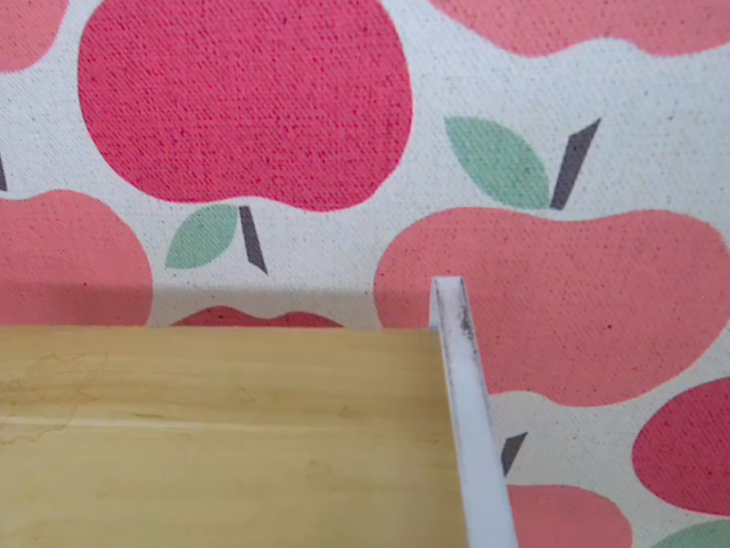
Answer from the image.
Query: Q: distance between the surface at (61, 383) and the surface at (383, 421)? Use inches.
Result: ~5.2 inches
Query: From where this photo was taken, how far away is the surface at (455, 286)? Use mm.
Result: Approximately 237 millimetres.
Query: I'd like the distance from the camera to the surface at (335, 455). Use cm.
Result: Estimated at 20.5 centimetres.
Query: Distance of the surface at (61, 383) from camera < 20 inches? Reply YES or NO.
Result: YES
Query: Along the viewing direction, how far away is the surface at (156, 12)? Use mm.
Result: About 299 millimetres.
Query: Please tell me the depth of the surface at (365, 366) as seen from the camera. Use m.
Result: Roughly 0.240 metres from the viewpoint.
